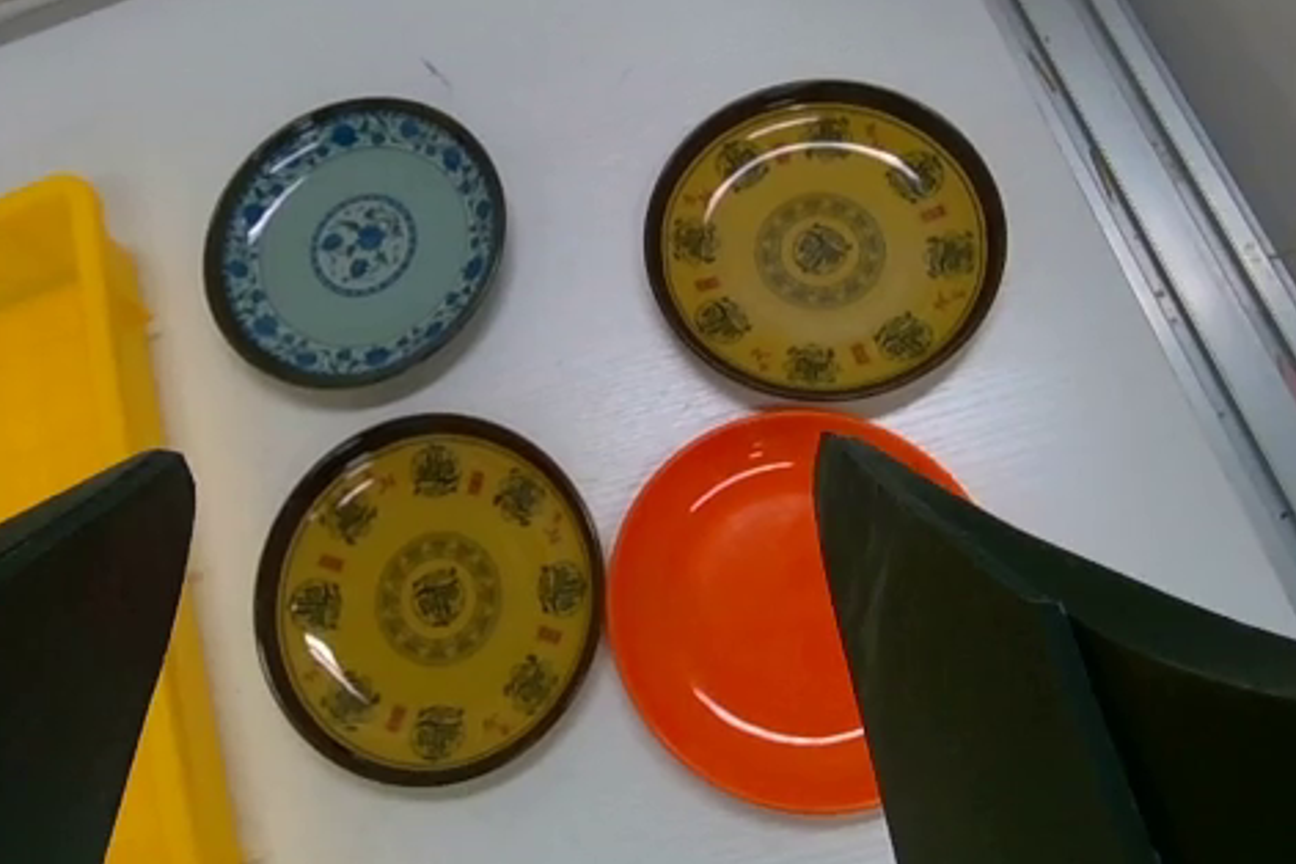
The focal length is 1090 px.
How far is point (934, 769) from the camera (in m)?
0.106
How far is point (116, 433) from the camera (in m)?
0.453
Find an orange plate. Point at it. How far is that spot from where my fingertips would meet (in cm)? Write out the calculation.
Where the fingertips would meet: at (500, 468), depth ≈ 14.9 cm
Orange plate: at (719, 609), depth ≈ 42.7 cm
Forward = object depth - fingertip depth = 42.7 - 14.9 = 27.8 cm
Right of the fingertips ≈ 7.6 cm
Down from the fingertips ≈ 9.2 cm
Distance = √(forward² + right² + down²) = √(27.8² + 7.6² + 9.2²) = 30.3 cm
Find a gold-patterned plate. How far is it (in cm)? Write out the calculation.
Pixel: (427, 595)
Edges: (427, 416), (427, 785)
Size in the image = 785 - 416 = 369 px
True size ≈ 14.9 cm
Distance = focal length · true size / size in the image = 1090 · 14.9 / 369 = 44.0 cm
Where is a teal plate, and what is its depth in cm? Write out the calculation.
Pixel: (353, 249)
Edges: (215, 312), (493, 173)
Size in the image = √((493 - 215)² + (312 - 173)²) = 311 px
True size ≈ 14.7 cm
Distance = focal length · true size / size in the image = 1090 · 14.7 / 311 = 51.5 cm
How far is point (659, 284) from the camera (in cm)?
47.1
